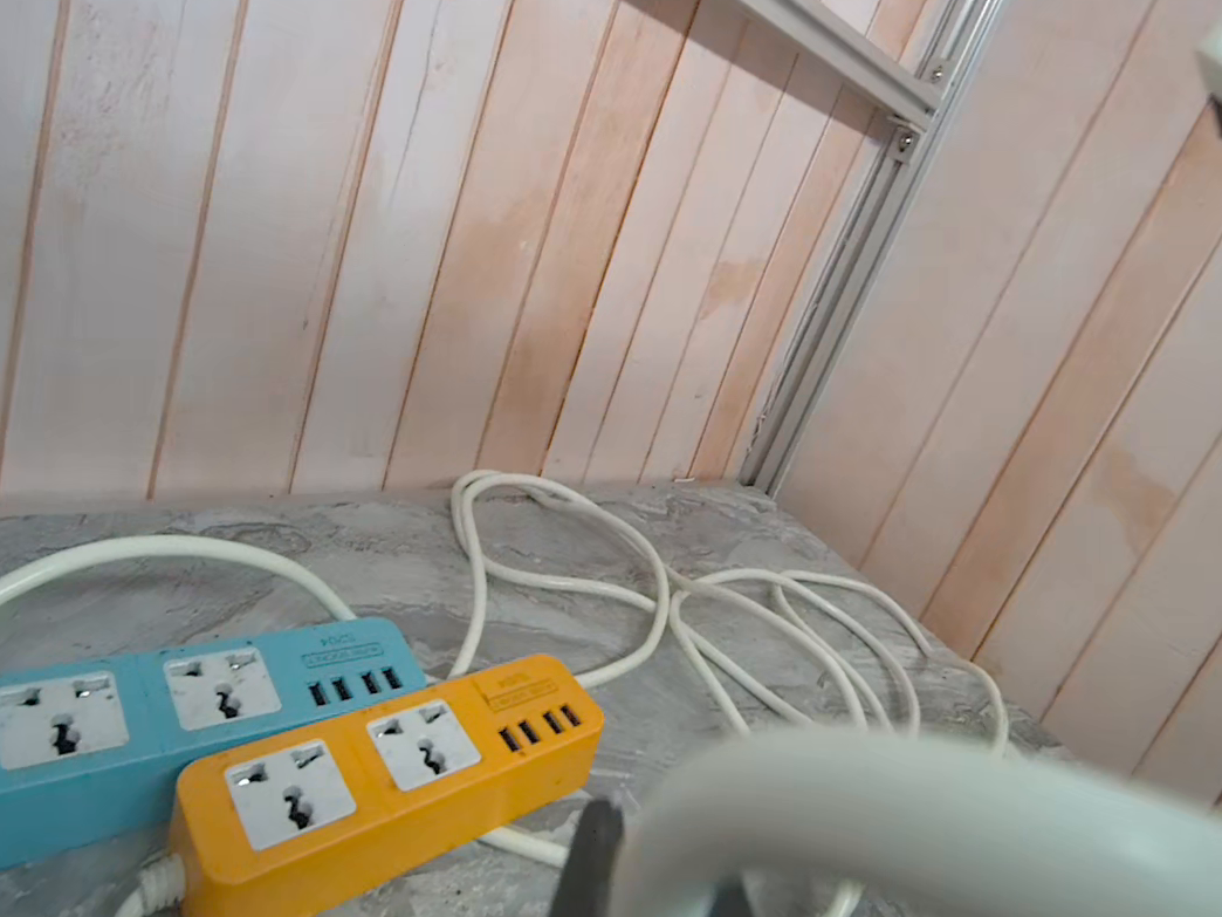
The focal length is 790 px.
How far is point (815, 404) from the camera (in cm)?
80.4
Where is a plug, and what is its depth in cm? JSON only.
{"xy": [443, 764], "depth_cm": 29.6}
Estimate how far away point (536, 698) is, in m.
0.341
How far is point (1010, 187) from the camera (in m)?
0.690
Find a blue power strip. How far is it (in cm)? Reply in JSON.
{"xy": [68, 744], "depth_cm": 25.9}
